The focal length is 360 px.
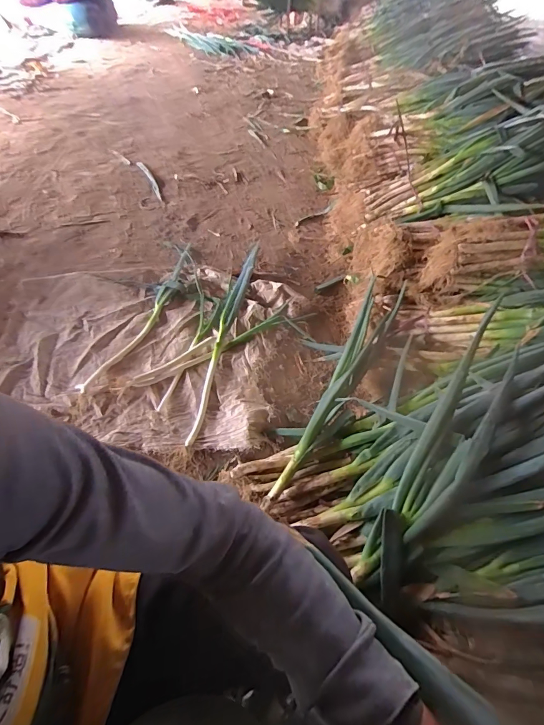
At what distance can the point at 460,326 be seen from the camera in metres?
1.092

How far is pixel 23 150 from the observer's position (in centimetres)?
201.8

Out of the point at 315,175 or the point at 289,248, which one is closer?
the point at 289,248

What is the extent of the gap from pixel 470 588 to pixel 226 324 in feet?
3.232

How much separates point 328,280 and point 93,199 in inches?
50.38

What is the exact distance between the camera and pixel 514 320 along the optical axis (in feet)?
3.369

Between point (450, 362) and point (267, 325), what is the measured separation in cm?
59.8

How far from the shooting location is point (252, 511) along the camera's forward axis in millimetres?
346

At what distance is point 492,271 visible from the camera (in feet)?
3.965

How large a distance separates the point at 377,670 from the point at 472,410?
0.632 metres

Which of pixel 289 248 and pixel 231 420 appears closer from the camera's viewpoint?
pixel 231 420

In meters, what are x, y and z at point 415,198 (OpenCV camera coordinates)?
(0.587, -0.668, 1.455)

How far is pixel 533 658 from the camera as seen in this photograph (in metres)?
0.614

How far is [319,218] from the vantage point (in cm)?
188.2

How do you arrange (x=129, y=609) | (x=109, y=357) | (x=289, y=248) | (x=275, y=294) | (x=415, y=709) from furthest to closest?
(x=289, y=248) → (x=275, y=294) → (x=109, y=357) → (x=129, y=609) → (x=415, y=709)

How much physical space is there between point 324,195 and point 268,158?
1.656 feet

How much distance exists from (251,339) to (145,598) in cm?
92.6

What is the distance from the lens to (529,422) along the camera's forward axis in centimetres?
76.5

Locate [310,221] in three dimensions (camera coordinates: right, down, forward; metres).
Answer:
(0.200, -0.732, 1.854)

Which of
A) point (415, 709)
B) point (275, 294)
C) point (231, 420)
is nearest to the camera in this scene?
point (415, 709)

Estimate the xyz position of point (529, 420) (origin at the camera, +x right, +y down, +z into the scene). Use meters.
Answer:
(0.554, 0.124, 0.767)

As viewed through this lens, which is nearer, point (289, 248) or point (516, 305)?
point (516, 305)

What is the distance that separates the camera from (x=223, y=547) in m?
0.313
